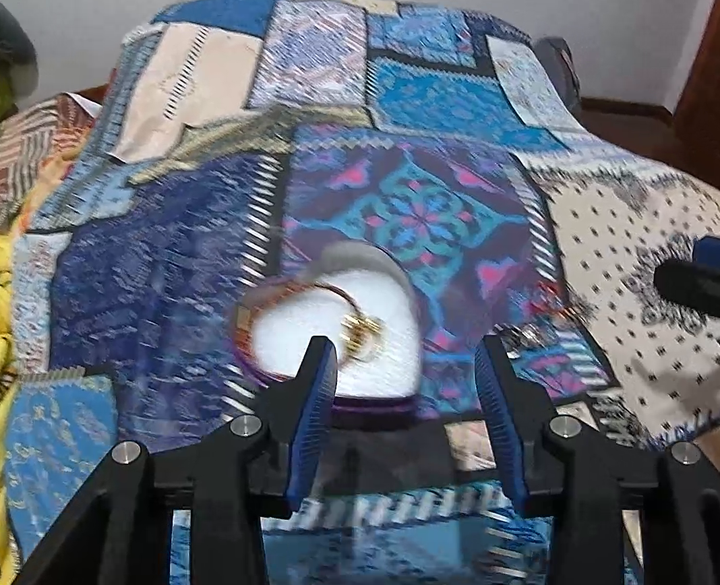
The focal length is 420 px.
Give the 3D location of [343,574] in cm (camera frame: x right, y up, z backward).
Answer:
(-1.1, -12.4, -15.0)

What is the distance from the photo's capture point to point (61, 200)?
32.7 centimetres

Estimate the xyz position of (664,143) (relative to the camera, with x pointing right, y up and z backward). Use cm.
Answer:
(149.5, 70.6, -153.9)

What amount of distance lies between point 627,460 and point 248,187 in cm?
29.3

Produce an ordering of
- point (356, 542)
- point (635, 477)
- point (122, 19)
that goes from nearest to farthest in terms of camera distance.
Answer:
point (635, 477), point (356, 542), point (122, 19)

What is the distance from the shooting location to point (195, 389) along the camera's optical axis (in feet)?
0.69

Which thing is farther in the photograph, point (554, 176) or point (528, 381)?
point (554, 176)

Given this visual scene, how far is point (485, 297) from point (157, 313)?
206mm

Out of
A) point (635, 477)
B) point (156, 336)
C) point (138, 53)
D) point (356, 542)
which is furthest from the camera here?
point (138, 53)

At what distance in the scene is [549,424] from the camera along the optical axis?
7.6 centimetres

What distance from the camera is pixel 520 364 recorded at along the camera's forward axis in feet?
0.77

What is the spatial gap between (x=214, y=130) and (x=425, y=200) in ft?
1.01

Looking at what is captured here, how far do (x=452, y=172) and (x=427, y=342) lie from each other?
15.0cm

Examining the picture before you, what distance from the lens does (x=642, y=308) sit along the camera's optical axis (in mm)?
260

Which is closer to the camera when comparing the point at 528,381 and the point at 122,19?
the point at 528,381

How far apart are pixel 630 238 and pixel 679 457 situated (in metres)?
0.30

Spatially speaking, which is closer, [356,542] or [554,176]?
[356,542]

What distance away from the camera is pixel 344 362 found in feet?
0.64

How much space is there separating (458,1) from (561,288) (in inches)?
56.04

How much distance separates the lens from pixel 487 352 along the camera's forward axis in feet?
0.35

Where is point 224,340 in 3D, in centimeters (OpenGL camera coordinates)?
(-7.8, -2.8, -22.9)

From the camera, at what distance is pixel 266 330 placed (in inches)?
8.24

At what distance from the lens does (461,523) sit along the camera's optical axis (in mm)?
164
